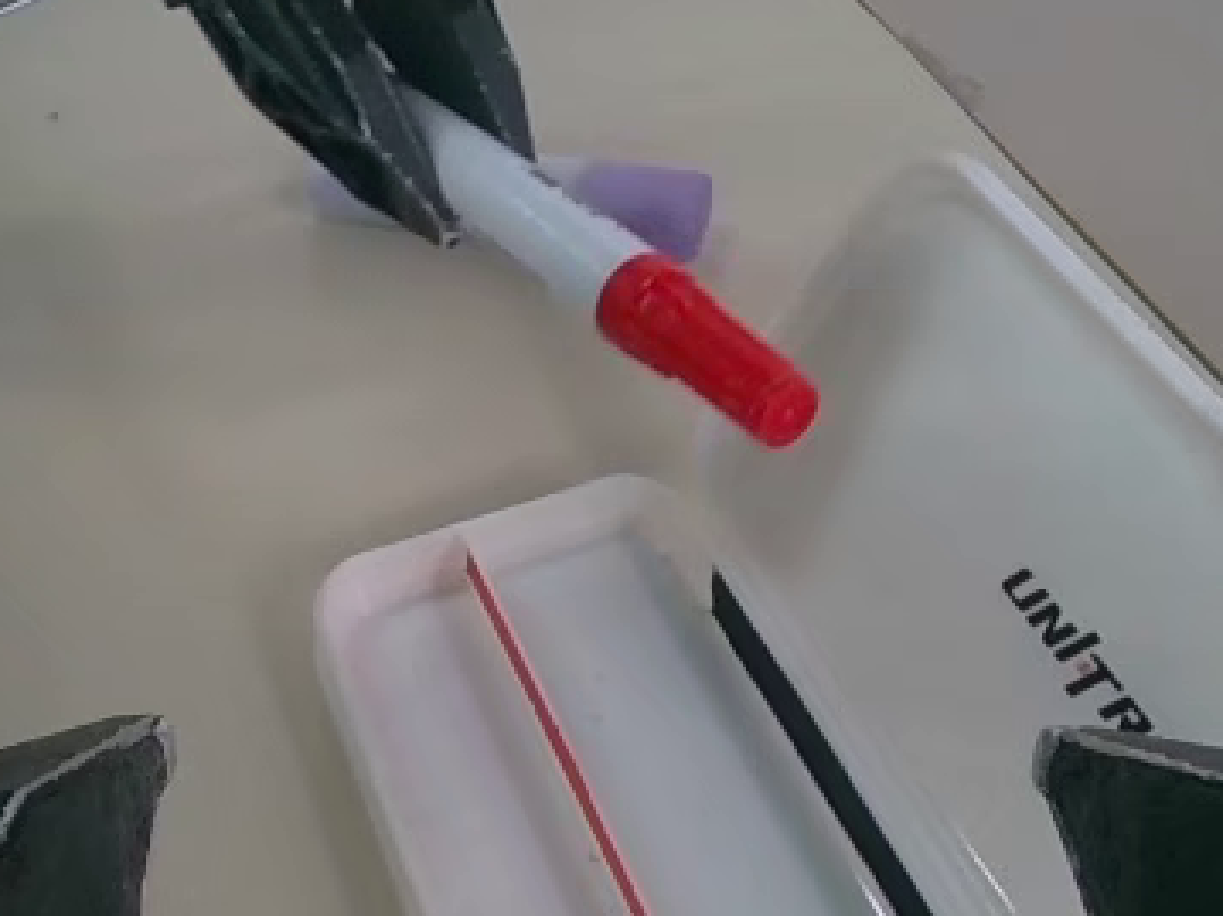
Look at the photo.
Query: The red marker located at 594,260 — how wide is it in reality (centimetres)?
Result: Around 1.6 cm
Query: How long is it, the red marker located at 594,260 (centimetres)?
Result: Around 9.0 cm
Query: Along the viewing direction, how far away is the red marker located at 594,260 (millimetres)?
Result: Around 245 mm
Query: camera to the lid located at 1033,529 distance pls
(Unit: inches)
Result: Around 9.0 in
